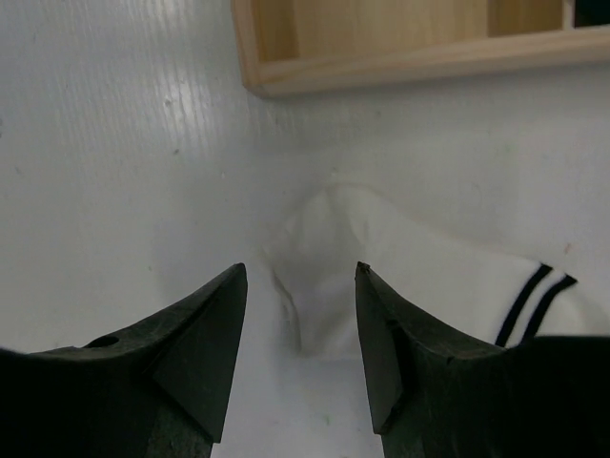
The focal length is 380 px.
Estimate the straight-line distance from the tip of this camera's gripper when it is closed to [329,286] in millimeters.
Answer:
51

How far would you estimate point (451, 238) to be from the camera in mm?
193

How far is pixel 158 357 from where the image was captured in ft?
0.224

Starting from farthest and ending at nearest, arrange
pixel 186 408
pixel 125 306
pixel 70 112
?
pixel 125 306 → pixel 70 112 → pixel 186 408

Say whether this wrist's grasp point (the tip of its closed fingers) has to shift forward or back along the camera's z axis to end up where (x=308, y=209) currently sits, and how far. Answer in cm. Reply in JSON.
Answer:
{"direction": "forward", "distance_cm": 3.9}

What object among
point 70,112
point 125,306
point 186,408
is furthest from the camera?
point 125,306

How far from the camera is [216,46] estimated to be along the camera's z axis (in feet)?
0.558

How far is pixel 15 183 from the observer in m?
0.181

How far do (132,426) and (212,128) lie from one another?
5.60 inches

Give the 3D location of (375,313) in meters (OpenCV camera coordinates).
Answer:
(0.017, 0.023, 0.100)

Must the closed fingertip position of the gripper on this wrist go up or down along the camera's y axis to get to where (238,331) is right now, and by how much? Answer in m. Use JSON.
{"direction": "down", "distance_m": 0.019}

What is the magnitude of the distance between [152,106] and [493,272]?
0.626 feet

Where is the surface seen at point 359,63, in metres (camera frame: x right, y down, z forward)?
(0.016, -0.056, 0.129)

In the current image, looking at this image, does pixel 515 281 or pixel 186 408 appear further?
pixel 515 281

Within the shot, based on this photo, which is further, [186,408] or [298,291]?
[298,291]

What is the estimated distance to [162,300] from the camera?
0.197m

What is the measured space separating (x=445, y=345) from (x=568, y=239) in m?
0.165

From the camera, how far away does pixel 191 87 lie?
17.4cm

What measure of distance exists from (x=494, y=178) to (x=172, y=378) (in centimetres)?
17.3

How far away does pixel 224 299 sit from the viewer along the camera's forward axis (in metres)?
0.115

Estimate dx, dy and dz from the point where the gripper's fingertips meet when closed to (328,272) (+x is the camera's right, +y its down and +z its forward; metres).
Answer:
(0.013, 0.005, 0.046)

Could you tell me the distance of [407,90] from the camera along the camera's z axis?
176 millimetres

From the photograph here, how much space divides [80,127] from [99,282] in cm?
7.9

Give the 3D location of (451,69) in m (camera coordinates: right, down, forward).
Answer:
(0.051, -0.058, 0.137)

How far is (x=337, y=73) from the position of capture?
5.10 inches

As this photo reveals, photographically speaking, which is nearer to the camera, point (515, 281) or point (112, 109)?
point (112, 109)

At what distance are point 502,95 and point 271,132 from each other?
0.368ft
